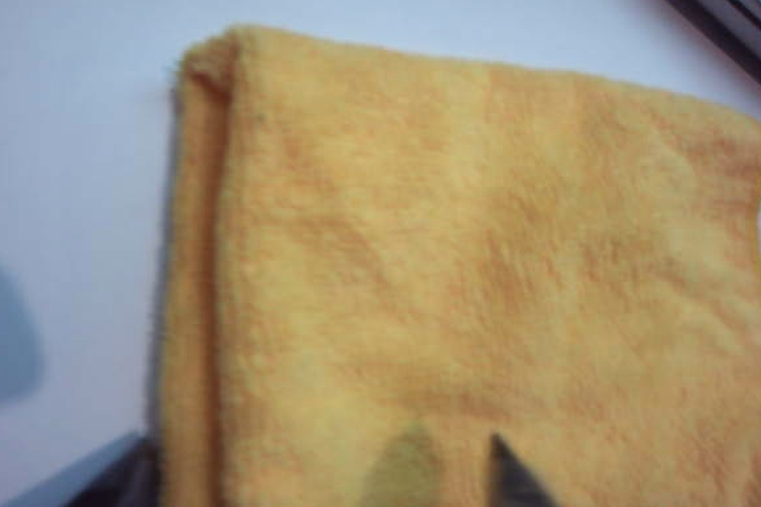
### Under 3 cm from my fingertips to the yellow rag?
No.

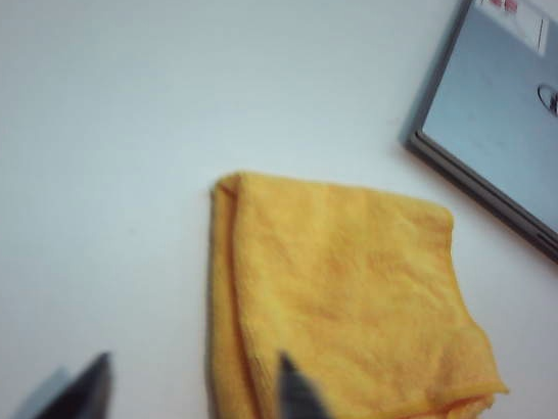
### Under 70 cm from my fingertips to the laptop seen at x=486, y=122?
Yes.

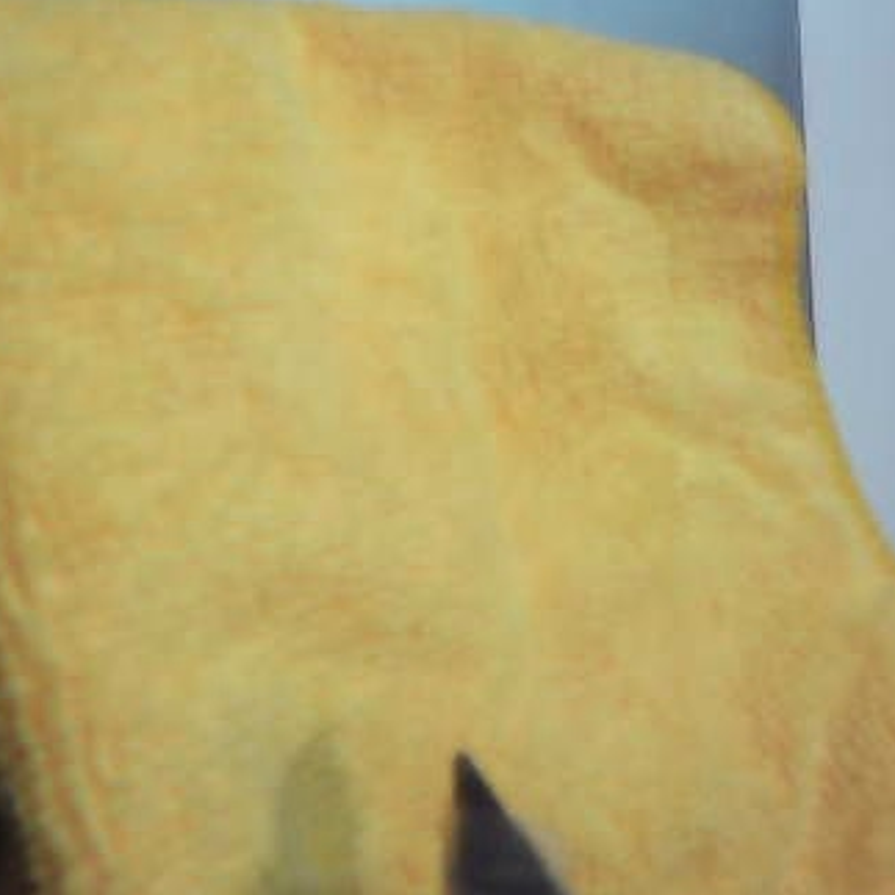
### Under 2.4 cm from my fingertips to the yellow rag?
No.

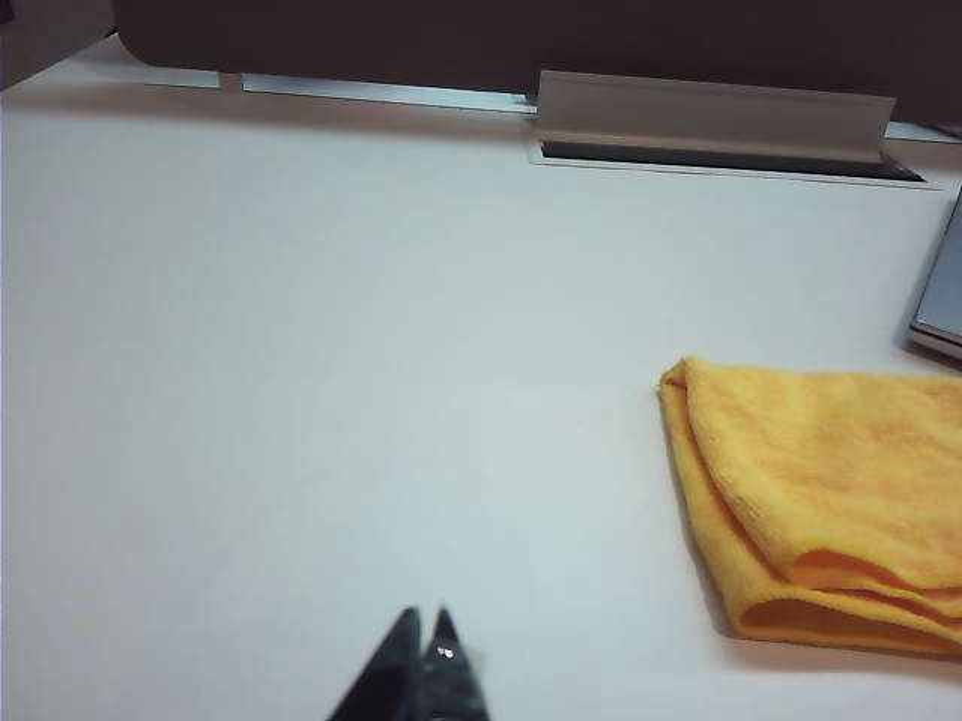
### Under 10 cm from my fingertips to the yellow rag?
No.

